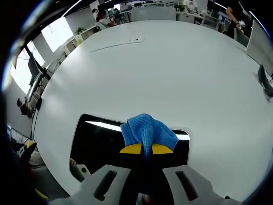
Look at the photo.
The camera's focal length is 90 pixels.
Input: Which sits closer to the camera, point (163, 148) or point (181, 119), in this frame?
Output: Point (163, 148).
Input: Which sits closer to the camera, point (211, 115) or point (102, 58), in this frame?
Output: Point (211, 115).
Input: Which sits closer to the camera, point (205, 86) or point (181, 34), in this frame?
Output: Point (205, 86).
